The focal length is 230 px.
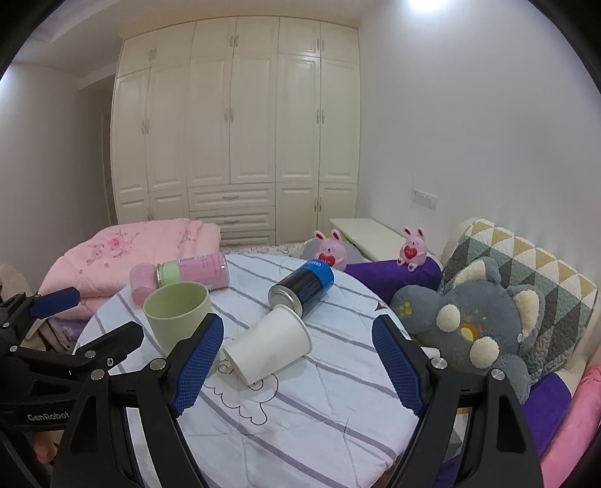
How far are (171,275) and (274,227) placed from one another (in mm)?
1786

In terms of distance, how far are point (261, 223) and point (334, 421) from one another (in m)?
1.987

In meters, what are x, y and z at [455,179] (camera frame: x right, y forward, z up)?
(0.835, 0.954, 0.409)

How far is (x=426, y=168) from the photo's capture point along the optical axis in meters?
1.166

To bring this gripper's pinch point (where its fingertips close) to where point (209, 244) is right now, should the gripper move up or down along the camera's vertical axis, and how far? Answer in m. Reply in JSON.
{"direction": "up", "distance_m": 0.116}

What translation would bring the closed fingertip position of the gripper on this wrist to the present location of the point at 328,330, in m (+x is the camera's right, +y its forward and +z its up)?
(0.048, 0.204, -0.071)

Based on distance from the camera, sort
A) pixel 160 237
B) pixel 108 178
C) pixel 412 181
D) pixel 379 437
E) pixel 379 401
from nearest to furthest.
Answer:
pixel 379 437, pixel 379 401, pixel 160 237, pixel 412 181, pixel 108 178

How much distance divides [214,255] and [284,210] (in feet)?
5.664

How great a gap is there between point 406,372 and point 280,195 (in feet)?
6.732

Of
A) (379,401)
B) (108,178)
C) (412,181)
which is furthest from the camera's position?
(108,178)

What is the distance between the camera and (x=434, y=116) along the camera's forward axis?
98.3 cm

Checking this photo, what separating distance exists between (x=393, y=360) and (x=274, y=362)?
17.8cm

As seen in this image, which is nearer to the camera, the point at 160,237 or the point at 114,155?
the point at 160,237

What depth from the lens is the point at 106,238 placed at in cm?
106.3

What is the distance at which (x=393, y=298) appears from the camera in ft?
2.605

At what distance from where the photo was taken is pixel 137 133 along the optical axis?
1.492 m

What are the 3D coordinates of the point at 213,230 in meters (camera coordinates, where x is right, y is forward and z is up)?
(-0.566, 1.520, 0.189)

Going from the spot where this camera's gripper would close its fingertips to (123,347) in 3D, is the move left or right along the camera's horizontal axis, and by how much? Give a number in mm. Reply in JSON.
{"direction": "left", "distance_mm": 104}

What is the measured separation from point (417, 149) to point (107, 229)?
217.3 cm

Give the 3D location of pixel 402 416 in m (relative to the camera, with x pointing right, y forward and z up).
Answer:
(0.116, 0.190, -0.173)

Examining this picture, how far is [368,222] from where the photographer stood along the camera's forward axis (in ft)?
6.066

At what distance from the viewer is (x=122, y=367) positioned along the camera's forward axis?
0.740 feet

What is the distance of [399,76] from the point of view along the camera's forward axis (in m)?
1.153

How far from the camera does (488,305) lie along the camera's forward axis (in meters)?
0.503

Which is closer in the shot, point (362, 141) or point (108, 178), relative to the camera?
point (362, 141)

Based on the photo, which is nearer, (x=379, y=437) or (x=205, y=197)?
(x=379, y=437)

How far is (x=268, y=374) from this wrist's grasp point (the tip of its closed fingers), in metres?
0.148
